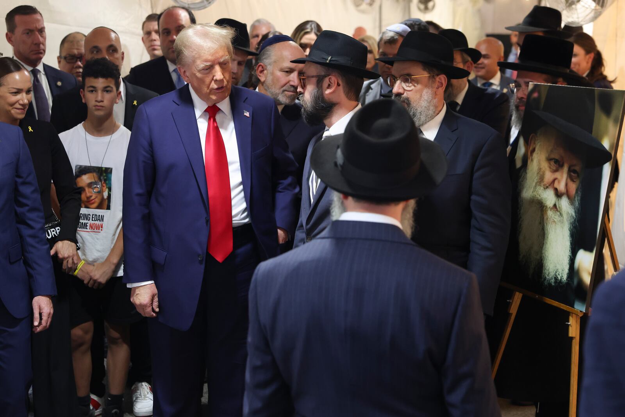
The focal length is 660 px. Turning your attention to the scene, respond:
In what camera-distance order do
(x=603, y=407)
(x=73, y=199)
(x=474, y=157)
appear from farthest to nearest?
(x=73, y=199)
(x=474, y=157)
(x=603, y=407)

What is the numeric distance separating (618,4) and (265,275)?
6.44 meters

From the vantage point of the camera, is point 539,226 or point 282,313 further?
point 539,226

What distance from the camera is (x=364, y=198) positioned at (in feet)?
4.85

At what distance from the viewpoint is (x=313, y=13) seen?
25.0ft

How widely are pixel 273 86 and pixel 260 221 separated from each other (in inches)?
48.2

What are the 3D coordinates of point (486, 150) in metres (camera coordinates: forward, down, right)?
(2.64, -0.23, 0.70)

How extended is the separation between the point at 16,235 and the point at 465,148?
189cm

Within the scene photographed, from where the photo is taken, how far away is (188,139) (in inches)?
110

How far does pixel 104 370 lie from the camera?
12.9ft

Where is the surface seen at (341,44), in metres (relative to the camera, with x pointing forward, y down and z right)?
(2.97, -0.74, 0.13)

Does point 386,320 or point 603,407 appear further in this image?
point 386,320

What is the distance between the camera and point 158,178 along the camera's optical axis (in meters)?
2.80

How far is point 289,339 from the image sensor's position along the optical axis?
1.51m

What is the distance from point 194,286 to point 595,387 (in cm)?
189

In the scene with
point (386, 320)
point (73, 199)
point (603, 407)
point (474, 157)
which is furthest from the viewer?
point (73, 199)

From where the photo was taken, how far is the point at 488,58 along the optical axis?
6.75 meters

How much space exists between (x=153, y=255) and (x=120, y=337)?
101cm

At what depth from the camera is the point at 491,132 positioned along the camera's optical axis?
8.77ft

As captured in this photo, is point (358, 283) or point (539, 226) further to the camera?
point (539, 226)

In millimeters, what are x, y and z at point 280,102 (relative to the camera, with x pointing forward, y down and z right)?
(3826, -619, -188)

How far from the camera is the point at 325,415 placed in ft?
4.96

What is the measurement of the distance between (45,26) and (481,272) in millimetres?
4002
